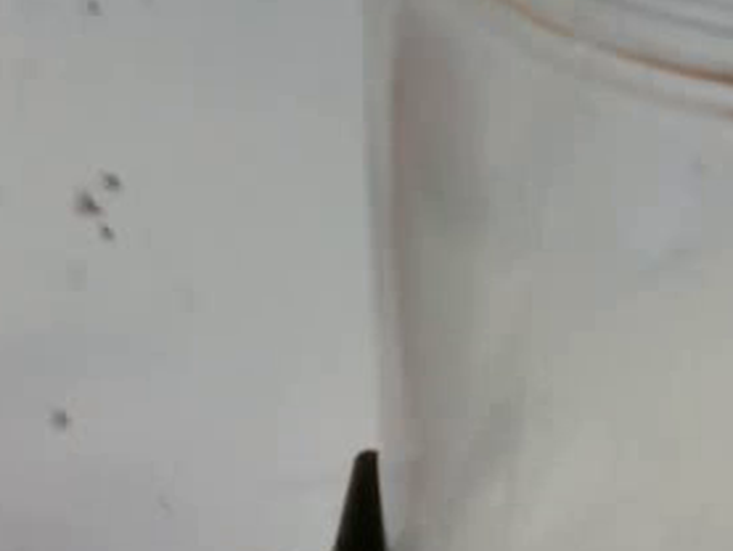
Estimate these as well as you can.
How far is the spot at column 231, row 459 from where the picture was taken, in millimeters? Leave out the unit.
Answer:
351
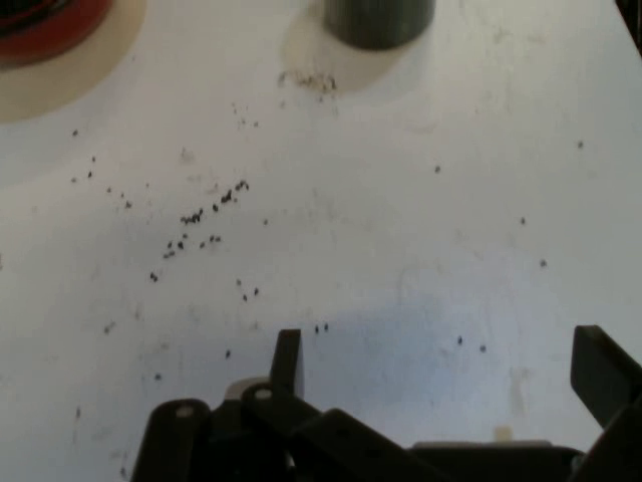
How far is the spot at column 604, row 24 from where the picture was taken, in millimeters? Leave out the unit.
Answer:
341
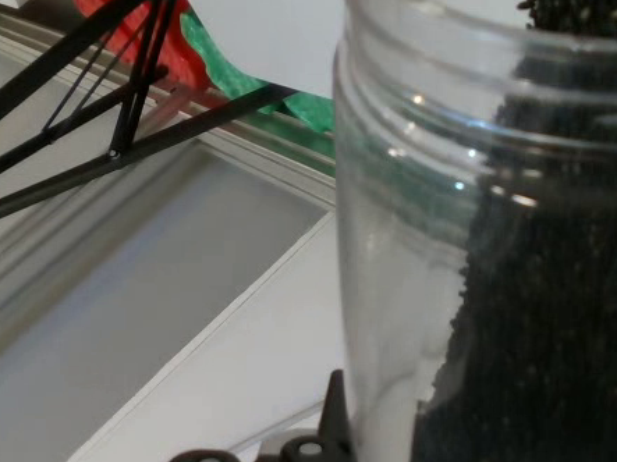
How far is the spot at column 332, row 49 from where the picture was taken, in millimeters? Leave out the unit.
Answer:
571
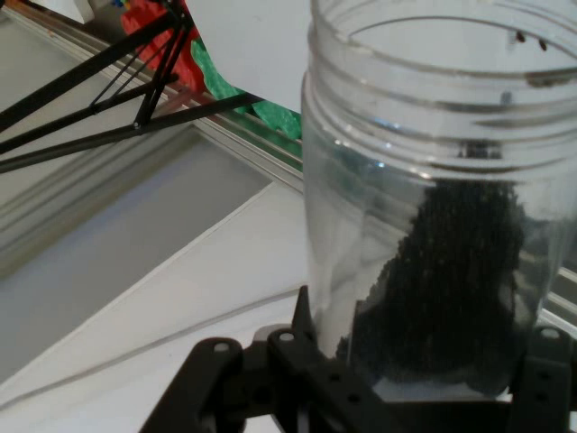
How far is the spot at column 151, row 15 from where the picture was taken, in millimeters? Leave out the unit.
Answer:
998
